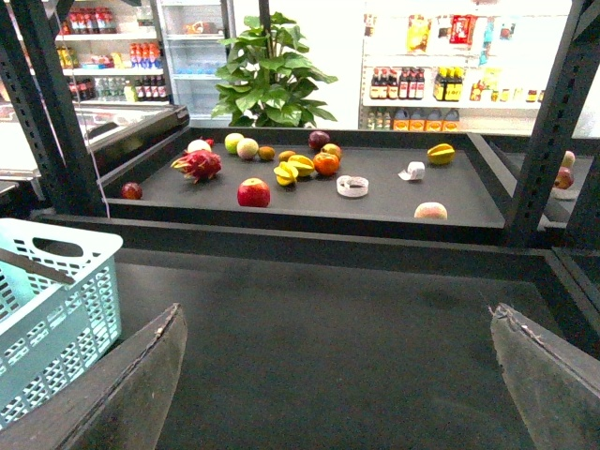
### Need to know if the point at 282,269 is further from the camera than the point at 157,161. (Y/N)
N

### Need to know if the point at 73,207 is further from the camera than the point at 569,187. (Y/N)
N

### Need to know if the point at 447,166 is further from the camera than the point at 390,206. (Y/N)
Y

